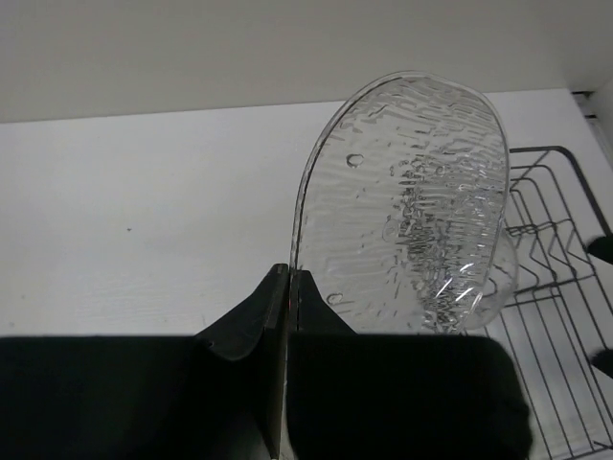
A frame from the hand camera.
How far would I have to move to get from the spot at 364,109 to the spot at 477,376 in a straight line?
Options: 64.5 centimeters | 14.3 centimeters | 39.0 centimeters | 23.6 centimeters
14.3 centimeters
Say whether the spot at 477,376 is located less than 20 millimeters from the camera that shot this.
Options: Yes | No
No
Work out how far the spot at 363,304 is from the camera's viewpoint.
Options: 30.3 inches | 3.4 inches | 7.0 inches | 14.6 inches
7.0 inches
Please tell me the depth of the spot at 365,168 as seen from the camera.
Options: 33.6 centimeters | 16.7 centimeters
16.7 centimeters
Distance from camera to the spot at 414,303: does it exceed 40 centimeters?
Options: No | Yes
No
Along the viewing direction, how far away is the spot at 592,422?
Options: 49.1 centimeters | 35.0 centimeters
49.1 centimeters
